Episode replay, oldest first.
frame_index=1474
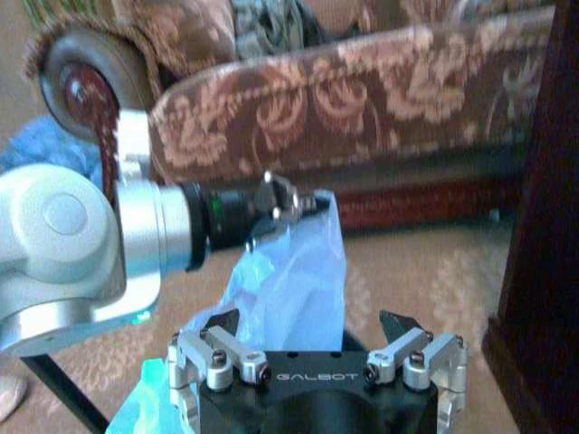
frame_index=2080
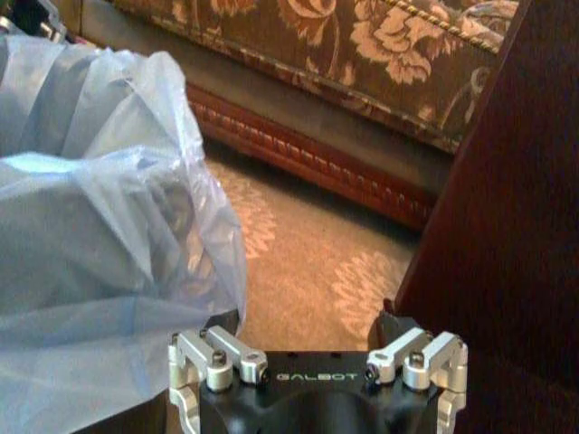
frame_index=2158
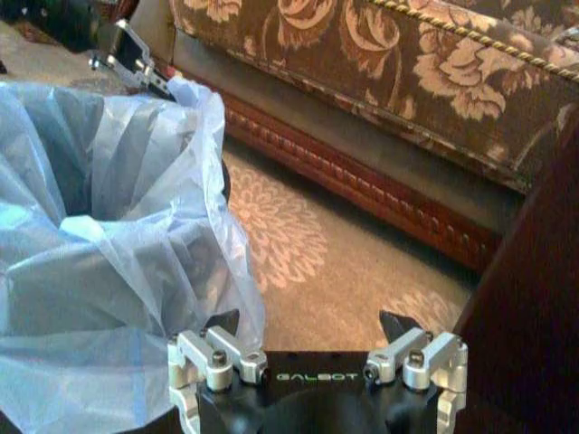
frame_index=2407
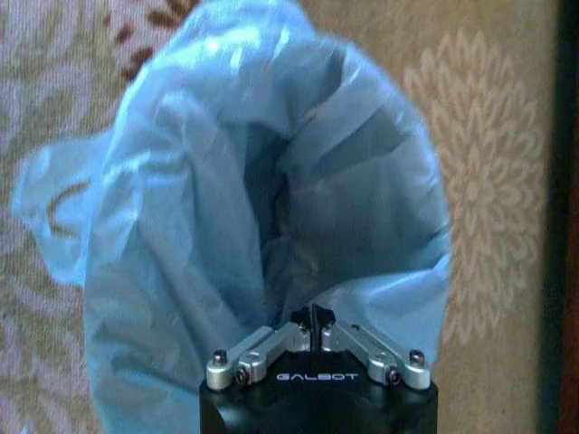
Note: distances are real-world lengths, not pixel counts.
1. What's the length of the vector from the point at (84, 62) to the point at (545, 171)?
84.2 cm.
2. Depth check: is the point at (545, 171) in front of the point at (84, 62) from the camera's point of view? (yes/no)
No.
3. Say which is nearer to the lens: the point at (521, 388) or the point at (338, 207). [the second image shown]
The point at (521, 388).
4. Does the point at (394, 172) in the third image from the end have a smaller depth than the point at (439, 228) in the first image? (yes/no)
Yes.
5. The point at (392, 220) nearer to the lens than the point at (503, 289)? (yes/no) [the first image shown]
No.
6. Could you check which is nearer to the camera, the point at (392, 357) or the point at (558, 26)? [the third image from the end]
The point at (392, 357).
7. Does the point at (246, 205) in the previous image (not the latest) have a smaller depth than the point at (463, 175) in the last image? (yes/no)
No.
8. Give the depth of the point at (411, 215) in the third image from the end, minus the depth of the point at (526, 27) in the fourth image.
22.3 cm.
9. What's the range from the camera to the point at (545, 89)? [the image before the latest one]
55.5 cm.
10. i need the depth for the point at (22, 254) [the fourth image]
32.3 cm.
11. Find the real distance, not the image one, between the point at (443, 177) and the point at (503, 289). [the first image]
35.3 cm.
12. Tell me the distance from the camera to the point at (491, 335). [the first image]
60.0 cm.
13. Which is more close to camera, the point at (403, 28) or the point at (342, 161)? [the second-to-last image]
The point at (403, 28).
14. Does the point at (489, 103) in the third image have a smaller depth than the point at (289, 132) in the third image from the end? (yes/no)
Yes.
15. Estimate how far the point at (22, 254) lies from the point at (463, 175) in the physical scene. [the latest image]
67.1 cm.
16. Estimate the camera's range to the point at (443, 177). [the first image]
87.2 cm.
